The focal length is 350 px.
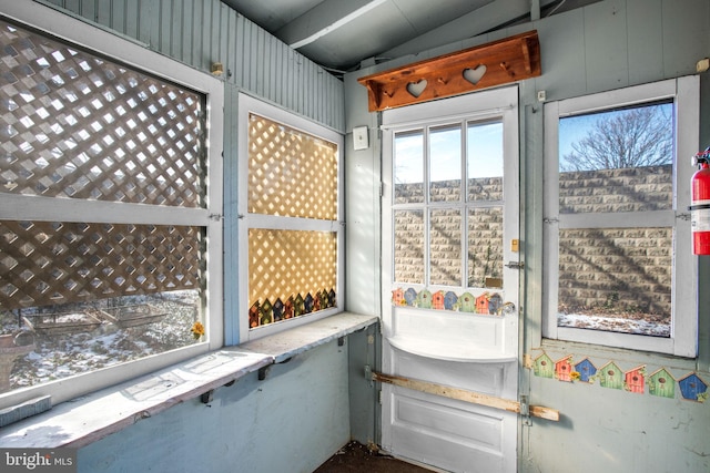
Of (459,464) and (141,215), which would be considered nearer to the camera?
(141,215)

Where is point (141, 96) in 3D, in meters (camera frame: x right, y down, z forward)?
(-0.86, -0.56, 1.43)

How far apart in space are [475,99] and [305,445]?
230 cm

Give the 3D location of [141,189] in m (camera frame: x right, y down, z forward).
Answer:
(-0.85, -0.19, 1.41)

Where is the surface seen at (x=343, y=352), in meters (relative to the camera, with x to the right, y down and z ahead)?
(-0.08, 0.82, 2.50)

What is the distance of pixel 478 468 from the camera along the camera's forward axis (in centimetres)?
206

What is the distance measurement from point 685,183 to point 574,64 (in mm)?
788

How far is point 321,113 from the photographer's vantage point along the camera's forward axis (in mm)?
2346

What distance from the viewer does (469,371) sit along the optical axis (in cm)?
208

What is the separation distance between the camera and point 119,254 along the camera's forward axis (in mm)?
1342

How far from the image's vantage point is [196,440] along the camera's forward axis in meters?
1.54

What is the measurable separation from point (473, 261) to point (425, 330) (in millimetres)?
536

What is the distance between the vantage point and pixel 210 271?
165cm

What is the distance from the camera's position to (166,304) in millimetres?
1509

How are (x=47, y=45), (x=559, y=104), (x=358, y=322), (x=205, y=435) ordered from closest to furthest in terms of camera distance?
(x=47, y=45) → (x=205, y=435) → (x=559, y=104) → (x=358, y=322)

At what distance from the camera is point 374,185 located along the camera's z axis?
243cm

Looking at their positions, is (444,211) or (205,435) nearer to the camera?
(205,435)

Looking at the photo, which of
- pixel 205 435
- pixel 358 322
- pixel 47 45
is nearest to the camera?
pixel 47 45

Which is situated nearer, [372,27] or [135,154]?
[135,154]

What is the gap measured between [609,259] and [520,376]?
0.78 m

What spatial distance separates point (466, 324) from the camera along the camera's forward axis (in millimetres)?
2111

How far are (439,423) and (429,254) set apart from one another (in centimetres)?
105

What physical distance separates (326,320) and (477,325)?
3.06 ft
